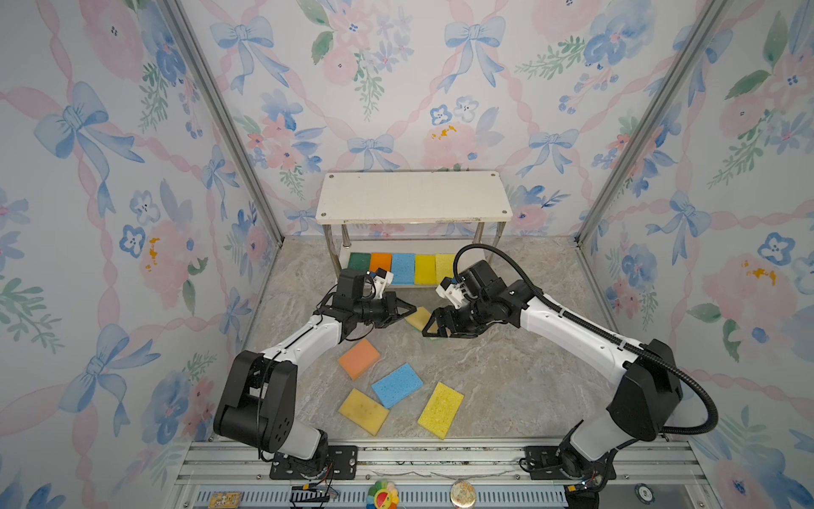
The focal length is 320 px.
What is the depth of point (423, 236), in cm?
126.2
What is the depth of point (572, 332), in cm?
50.9
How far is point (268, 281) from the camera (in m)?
1.167
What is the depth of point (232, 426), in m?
0.443
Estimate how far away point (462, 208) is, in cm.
81.7
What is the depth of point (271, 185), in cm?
108.8
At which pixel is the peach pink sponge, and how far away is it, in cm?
(358, 360), 90.9 cm
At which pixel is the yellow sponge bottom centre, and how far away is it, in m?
(439, 415), 0.814 m
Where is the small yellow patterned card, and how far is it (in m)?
(216, 499), 0.701 m
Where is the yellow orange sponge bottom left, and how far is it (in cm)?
(366, 413), 81.3 cm
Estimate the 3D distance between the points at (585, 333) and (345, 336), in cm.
45.3
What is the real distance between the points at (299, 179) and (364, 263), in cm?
36.2
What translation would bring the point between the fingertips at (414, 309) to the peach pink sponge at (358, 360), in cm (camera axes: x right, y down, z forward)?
-16.0, 15.4, 6.6
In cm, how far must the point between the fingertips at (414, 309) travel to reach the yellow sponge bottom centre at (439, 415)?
27.9
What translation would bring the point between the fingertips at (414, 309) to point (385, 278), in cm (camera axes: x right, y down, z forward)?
-7.5, -8.3, -1.7
